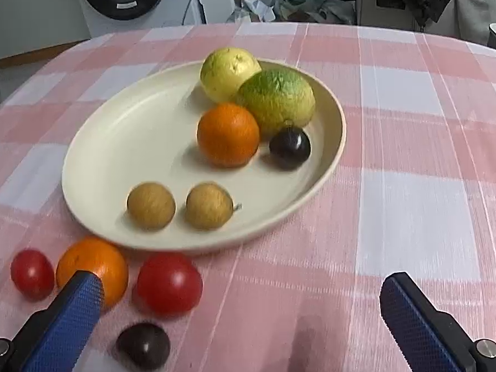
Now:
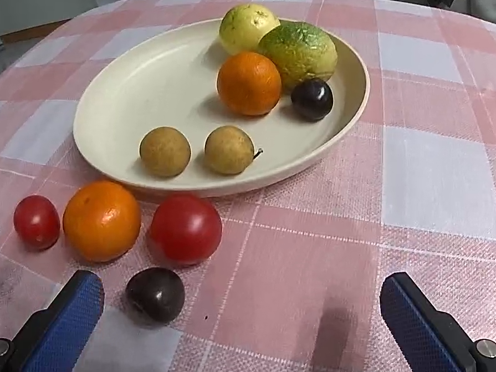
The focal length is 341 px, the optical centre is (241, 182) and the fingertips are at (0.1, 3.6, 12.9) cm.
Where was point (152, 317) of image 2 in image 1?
[141, 366]
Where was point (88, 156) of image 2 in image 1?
[78, 210]
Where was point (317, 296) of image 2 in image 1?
[293, 342]
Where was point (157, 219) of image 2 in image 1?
[142, 277]
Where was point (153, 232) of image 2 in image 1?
[139, 288]
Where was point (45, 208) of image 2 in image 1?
[40, 261]
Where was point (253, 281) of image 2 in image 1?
[233, 331]
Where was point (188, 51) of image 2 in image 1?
[171, 95]
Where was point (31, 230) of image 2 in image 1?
[27, 283]
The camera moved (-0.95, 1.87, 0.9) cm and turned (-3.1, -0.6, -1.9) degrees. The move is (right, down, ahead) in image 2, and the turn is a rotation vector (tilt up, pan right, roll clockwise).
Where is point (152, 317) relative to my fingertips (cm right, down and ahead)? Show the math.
Match in image 1: (141, 366)
Lens distortion: too large to triangulate
Depth by eye ≈ 12.6 cm
Right of the camera ≈ -3.5 cm
Down from the camera ≈ 5.4 cm
From the fingertips = (right, down, depth) - fingertips = (-3.5, 5.4, 12.6) - (0.1, 3.6, 12.9) = (-3.6, 1.8, -0.3) cm
Would closing now pinch that exact spot? maybe
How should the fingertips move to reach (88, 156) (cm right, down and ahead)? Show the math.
Match in image 1: (78, 210)
Lens distortion: too large to triangulate
Depth by eye ≈ 17.7 cm
Right of the camera ≈ -8.5 cm
Down from the camera ≈ -1.5 cm
From the fingertips = (right, down, depth) - fingertips = (-8.5, -1.5, 17.7) - (0.1, 3.6, 12.9) = (-8.6, -5.1, 4.8) cm
Would closing now pinch that exact spot? no
